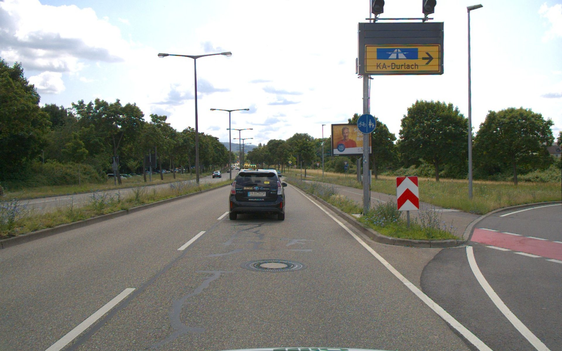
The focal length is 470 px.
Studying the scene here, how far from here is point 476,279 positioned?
6.90 metres

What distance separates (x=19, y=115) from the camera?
33.2 m

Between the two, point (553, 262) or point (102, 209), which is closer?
point (553, 262)

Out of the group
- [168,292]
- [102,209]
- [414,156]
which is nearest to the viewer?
[168,292]

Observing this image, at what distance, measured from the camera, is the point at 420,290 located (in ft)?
20.6

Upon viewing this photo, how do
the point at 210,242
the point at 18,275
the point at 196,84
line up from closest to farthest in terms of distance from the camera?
the point at 18,275, the point at 210,242, the point at 196,84

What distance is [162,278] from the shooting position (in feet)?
22.2

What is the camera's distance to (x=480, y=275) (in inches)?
283

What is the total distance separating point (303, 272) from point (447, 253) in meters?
3.40

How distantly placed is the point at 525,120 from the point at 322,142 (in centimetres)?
2902

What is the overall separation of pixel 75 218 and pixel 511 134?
6121cm

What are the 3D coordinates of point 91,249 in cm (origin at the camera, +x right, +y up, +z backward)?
(-381, -144, -928)

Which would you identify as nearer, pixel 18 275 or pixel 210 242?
pixel 18 275

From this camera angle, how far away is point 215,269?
24.7 feet

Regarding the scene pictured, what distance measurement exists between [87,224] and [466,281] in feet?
33.7

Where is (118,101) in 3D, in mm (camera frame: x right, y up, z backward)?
(-20519, 8358, -58244)

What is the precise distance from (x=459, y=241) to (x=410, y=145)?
63861mm

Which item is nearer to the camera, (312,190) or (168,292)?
(168,292)

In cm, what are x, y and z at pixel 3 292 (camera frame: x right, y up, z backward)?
(-355, -144, -594)

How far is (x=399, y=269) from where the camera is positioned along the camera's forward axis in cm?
766

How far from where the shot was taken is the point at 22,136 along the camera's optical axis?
4303 cm

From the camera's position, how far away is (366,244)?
1045 centimetres

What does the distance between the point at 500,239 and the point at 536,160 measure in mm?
59315
